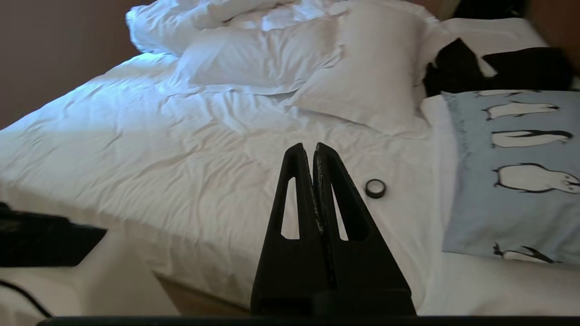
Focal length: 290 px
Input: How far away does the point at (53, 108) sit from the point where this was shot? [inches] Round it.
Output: 47 inches.
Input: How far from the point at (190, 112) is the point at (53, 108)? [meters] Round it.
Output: 0.59 meters.
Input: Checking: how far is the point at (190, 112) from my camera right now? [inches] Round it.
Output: 45 inches.
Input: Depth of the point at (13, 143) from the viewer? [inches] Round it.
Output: 40 inches.
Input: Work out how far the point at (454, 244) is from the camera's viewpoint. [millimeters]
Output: 485 millimeters.
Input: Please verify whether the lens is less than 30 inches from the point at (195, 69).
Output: No.
